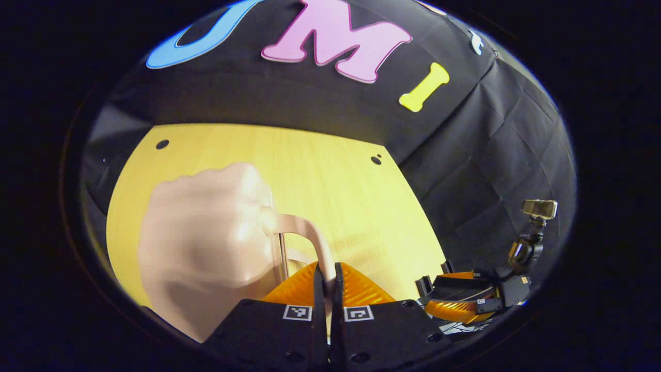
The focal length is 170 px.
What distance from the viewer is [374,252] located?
0.401 meters

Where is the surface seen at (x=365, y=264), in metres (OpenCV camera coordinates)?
(0.078, 0.210, 0.367)

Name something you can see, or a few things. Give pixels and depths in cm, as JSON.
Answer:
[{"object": "pale pink suitcase", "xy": [206, 248], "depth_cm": 10.6}, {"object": "yellow wooden bench", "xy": [330, 170], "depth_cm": 52.8}]

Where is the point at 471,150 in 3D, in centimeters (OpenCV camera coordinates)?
(62.4, -20.0, 54.0)

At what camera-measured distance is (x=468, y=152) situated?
555 mm

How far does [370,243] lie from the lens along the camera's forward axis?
415 mm

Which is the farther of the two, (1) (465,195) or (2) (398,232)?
(1) (465,195)

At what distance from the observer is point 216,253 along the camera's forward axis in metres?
0.107

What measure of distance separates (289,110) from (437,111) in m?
0.649

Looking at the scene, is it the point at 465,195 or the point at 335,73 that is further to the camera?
the point at 465,195

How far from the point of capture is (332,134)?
631 millimetres

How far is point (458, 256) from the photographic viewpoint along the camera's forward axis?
27.45 inches

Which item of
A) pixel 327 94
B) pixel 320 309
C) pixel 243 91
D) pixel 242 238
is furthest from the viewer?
pixel 327 94

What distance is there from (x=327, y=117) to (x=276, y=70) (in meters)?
0.272

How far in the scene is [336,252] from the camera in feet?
1.185

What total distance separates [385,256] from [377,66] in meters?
0.622

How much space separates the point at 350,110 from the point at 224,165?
457 millimetres

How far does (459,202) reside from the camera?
26.38 inches
